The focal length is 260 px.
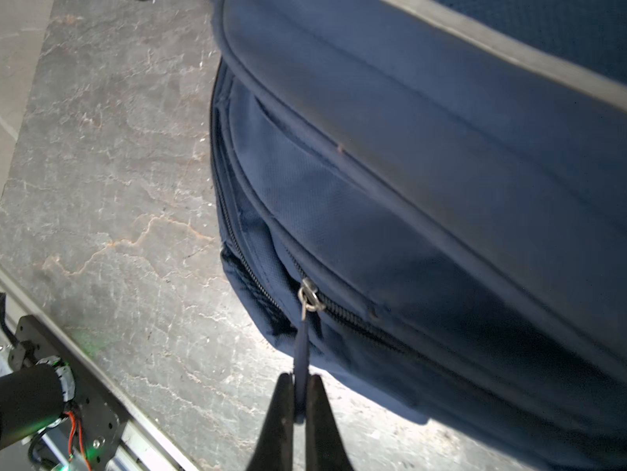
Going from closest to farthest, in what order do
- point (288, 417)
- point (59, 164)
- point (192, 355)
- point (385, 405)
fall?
point (288, 417)
point (385, 405)
point (192, 355)
point (59, 164)

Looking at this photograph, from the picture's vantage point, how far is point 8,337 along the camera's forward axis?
0.303 meters

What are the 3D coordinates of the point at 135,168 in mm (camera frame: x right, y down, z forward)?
(-193, -67, 275)

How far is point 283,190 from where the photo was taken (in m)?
0.122

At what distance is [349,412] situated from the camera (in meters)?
0.202

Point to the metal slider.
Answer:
(310, 298)

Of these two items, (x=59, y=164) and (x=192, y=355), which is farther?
(x=59, y=164)

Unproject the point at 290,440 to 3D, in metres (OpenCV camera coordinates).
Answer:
(-0.006, 0.046, 0.063)

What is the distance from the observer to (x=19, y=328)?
1.035ft

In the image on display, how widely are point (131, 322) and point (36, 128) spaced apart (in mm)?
286

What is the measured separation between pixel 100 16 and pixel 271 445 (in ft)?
1.457

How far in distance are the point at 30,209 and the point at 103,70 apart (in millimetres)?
201

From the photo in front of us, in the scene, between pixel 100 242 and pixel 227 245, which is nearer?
pixel 227 245

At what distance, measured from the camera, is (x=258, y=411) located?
0.737ft

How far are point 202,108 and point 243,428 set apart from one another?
0.278 metres

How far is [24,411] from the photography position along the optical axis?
0.808 ft

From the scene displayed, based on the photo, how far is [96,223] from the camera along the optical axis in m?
0.291

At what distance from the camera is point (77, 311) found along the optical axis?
29.8 cm
